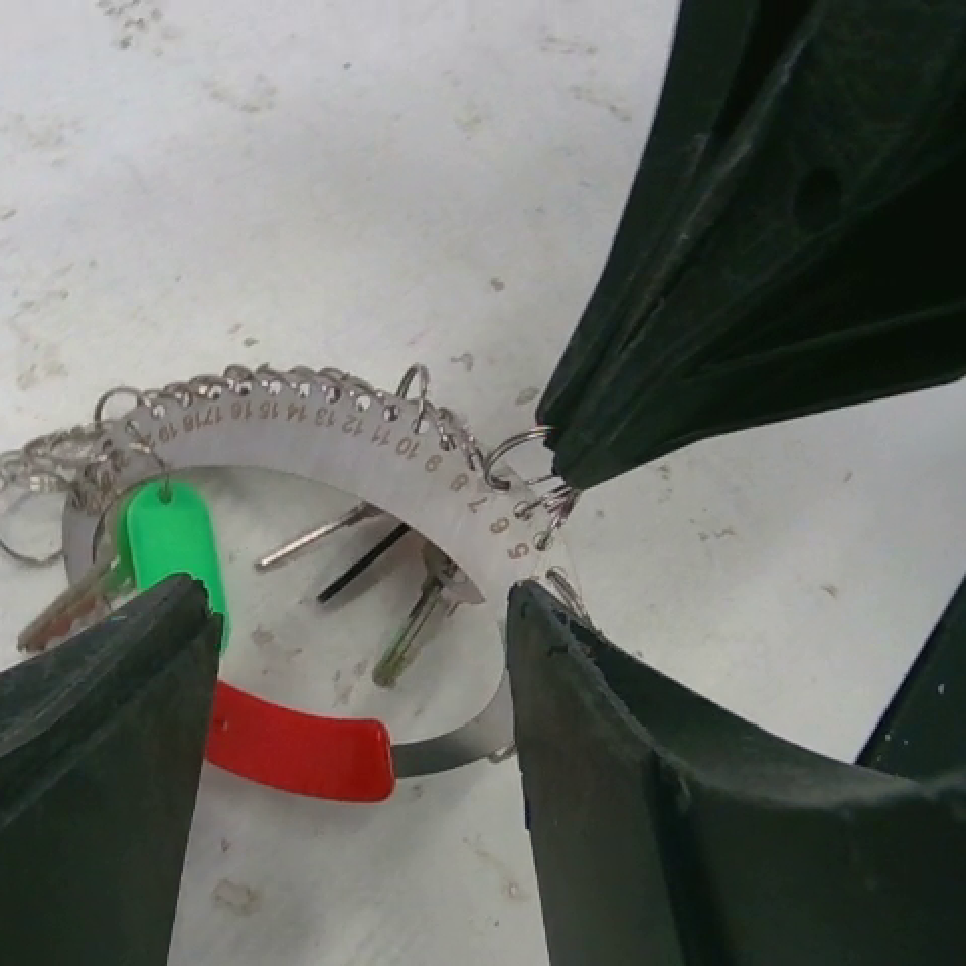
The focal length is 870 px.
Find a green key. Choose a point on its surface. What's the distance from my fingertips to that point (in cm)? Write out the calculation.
Where the fingertips would meet: pixel (355, 593), depth ≈ 14.9 cm
Green key: pixel (168, 544), depth ≈ 20.6 cm
Forward = object depth − fingertip depth = 20.6 − 14.9 = 5.7 cm
Right of the fingertips ≈ -4.6 cm
Down from the fingertips ≈ -0.5 cm
Distance = √(forward² + right² + down²) = √(5.7² + (-4.6)² + (-0.5)²) = 7.3 cm
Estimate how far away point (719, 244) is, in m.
0.139
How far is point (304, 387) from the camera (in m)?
0.204
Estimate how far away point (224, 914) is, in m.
0.201
